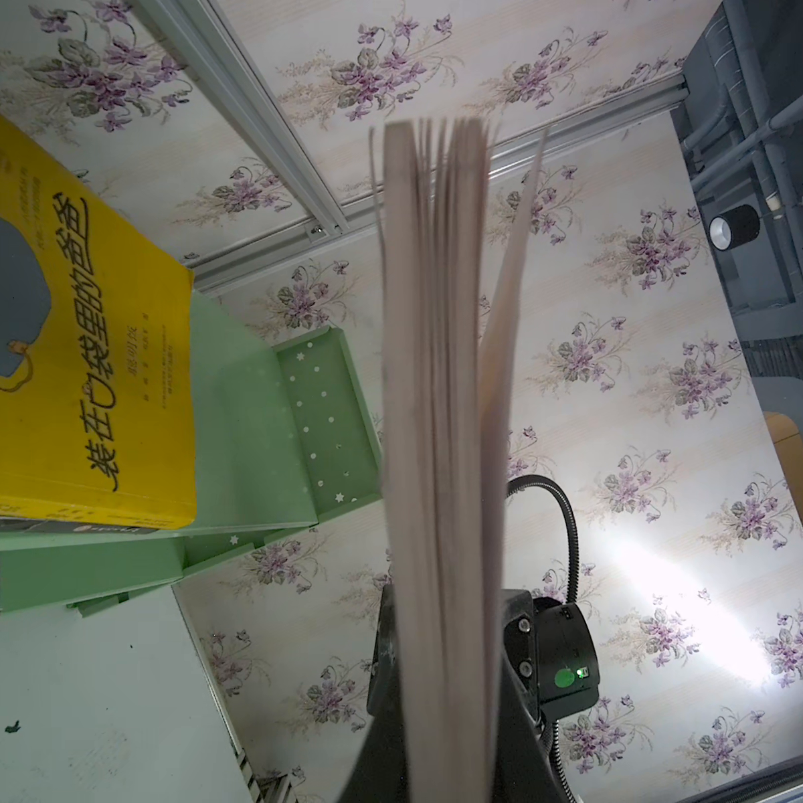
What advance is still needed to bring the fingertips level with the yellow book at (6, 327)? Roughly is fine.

Around 3 inches forward.

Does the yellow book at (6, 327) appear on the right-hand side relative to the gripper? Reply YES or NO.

NO

